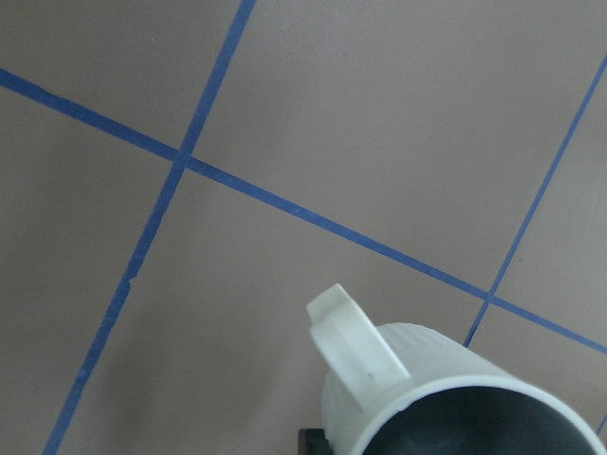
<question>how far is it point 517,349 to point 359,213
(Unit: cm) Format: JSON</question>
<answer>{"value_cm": 32.5}</answer>
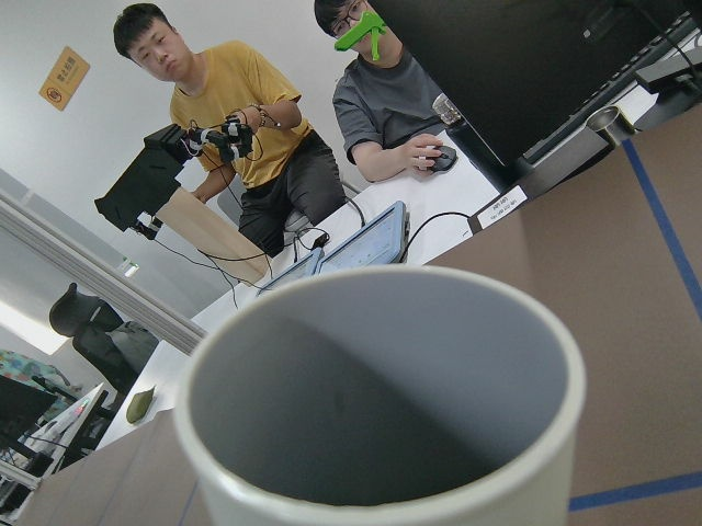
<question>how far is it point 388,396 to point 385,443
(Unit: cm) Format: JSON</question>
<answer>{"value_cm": 1.7}</answer>
